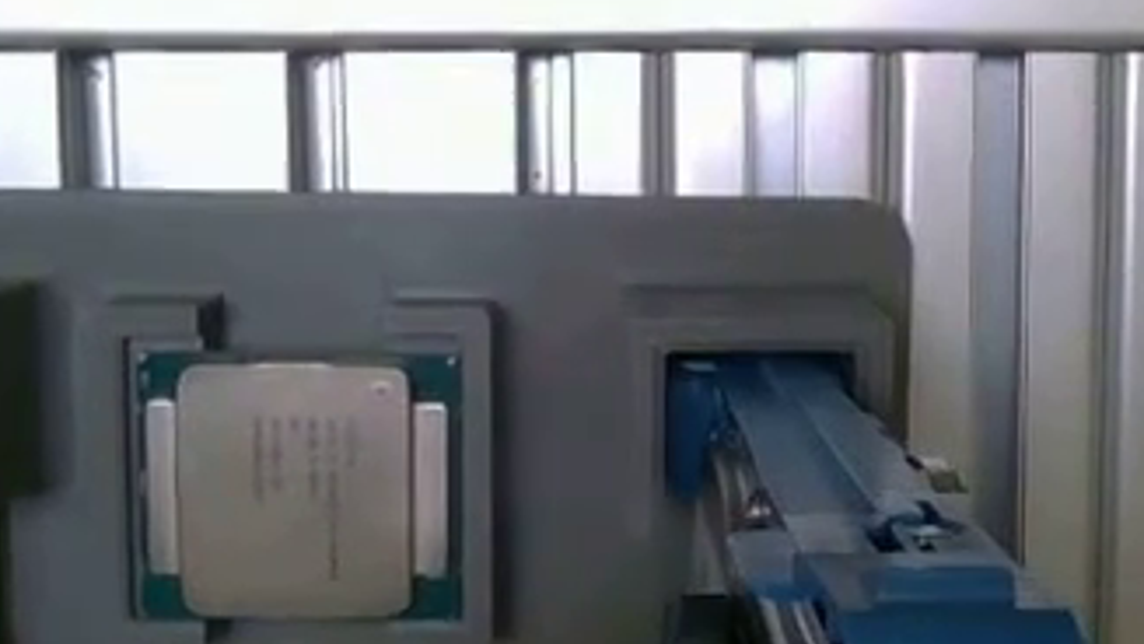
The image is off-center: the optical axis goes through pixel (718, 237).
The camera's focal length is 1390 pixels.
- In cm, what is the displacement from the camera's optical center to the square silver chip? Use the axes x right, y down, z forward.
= (-7.0, 3.5, 22.5)
